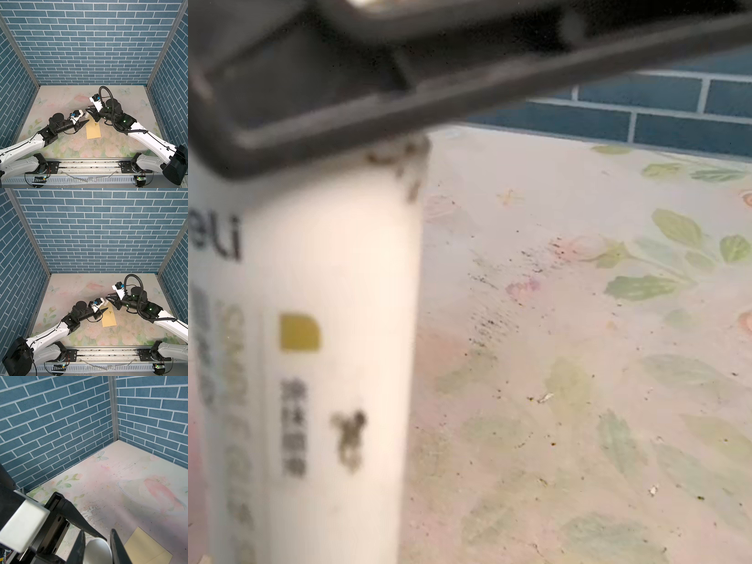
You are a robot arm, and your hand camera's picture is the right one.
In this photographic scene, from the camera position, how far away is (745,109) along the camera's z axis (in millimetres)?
657

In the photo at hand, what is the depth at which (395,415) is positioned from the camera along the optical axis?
0.071 metres

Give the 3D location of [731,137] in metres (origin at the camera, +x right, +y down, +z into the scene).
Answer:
(0.254, -0.136, 0.677)

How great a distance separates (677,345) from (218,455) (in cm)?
41.9

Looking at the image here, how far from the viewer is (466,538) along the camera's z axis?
0.343 m

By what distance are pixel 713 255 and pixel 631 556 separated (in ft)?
0.843

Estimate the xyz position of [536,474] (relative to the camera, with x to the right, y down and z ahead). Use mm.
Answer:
(34, 105, 374)

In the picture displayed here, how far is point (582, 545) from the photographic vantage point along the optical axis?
343 millimetres

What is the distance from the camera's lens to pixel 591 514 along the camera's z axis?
358 mm

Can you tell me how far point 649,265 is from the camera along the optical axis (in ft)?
1.682

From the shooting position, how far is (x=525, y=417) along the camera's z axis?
0.404 meters

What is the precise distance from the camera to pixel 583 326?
46.3 centimetres

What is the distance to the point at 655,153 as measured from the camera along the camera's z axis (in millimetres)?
635

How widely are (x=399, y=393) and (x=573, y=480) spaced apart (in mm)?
323

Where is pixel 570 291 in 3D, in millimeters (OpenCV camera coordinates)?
(70, 8, 492)
